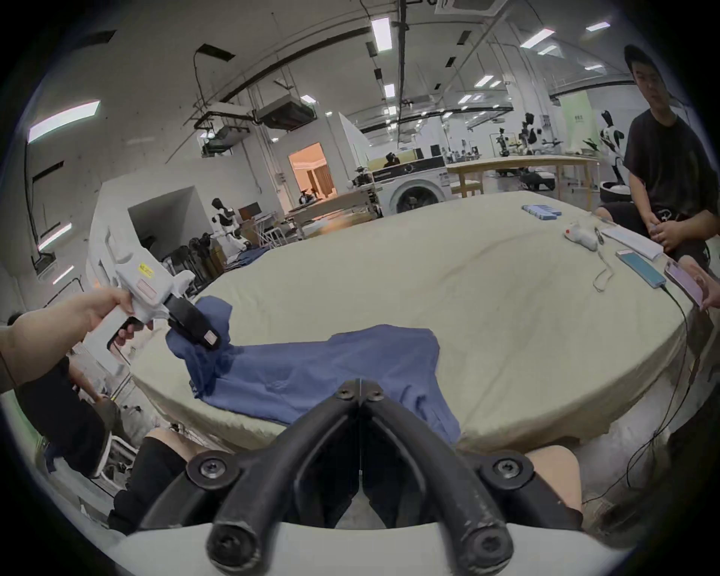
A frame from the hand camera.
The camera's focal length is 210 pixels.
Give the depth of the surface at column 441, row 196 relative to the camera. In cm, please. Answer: About 149.2 centimeters.
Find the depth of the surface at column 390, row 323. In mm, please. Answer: Close to 360 millimeters.
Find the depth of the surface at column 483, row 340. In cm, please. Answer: I'd estimate 26.1 centimeters.
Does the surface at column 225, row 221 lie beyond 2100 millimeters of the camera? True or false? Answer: True.
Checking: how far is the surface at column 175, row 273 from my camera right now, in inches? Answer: The surface at column 175, row 273 sits about 130.3 inches away.
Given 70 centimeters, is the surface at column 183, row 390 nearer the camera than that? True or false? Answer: True.
